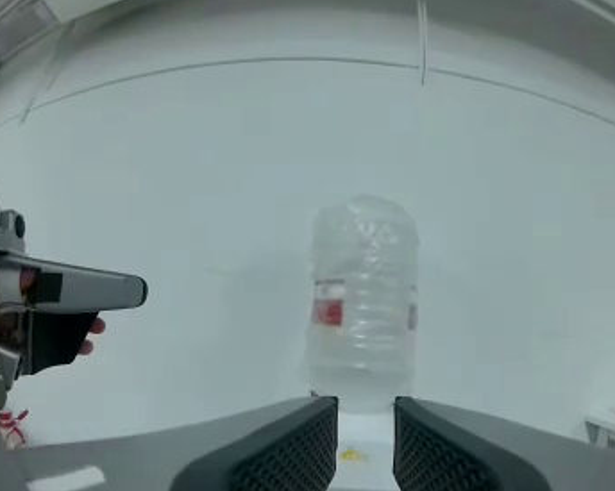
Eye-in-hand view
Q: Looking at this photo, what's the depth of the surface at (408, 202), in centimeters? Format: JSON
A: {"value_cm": 83.8}
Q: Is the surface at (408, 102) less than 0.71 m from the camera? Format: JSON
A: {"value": false}
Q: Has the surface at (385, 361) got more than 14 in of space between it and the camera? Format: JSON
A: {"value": true}
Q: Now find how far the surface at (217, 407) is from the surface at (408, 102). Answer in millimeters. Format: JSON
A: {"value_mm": 1270}
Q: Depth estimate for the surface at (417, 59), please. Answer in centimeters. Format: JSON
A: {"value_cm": 101.3}
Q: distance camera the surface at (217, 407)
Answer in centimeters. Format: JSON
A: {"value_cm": 75.1}
